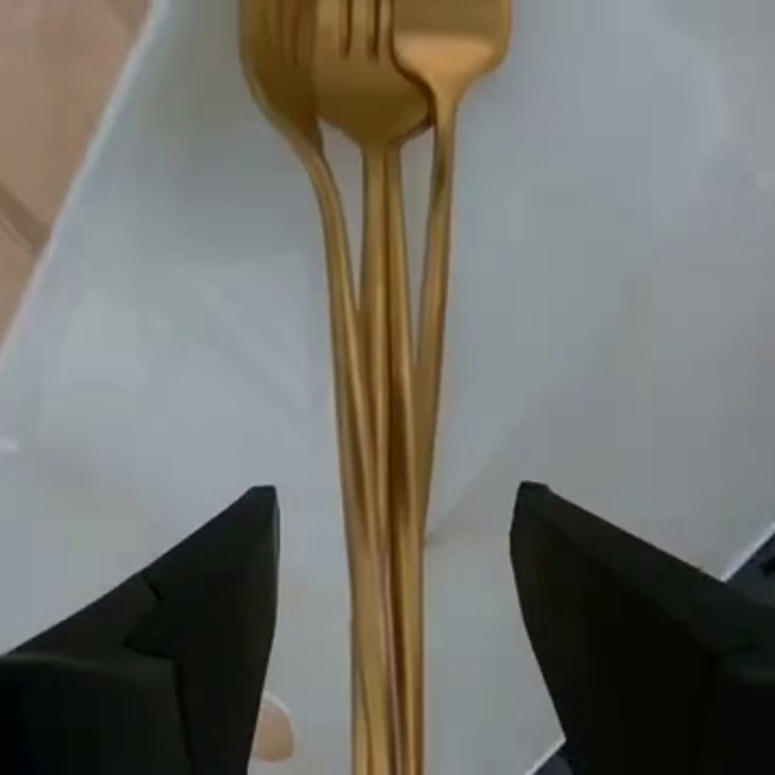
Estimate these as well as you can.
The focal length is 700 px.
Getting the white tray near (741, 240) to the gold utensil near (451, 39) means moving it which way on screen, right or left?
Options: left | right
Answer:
left
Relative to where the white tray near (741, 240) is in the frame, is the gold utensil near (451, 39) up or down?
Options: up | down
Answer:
up
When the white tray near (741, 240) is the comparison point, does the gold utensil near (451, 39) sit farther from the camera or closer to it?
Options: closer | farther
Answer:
closer
